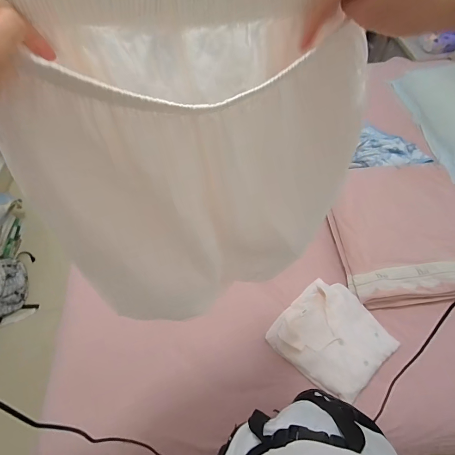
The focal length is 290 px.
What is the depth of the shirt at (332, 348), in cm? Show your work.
Endpoints: (291, 302), (374, 374)
Real size ≈ 34.4 cm
Size in the image = √((374 - 291)² + (374 - 302)²) = 110 px
Depth = focal length × real size / size in the image = 290 × 34.4 / 110 = 90.7 cm
